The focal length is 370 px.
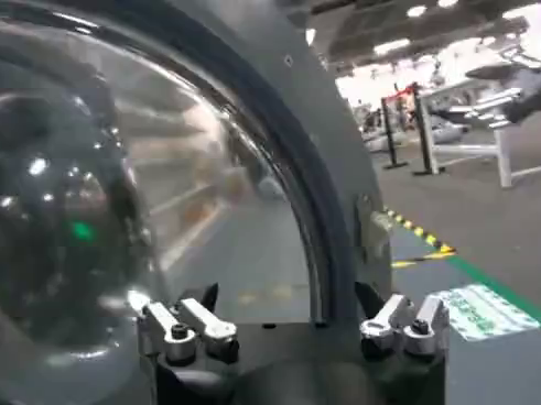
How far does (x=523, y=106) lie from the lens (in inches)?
16.66

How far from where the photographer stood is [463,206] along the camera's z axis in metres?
2.265

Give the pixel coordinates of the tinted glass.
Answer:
[53, 208]

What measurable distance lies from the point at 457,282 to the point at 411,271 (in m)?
0.233

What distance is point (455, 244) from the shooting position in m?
1.675

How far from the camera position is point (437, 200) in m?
2.607

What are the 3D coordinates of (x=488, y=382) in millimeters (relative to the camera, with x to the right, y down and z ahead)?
(493, 406, 803)

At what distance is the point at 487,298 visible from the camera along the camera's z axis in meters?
1.143

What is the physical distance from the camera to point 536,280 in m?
1.165

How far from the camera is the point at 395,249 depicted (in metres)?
1.840

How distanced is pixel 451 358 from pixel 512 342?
159 mm

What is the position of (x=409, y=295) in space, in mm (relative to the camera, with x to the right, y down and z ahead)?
(508, 340, 1317)

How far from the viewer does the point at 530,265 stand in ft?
4.185

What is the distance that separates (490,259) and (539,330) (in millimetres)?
530

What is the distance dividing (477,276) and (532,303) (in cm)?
25.4
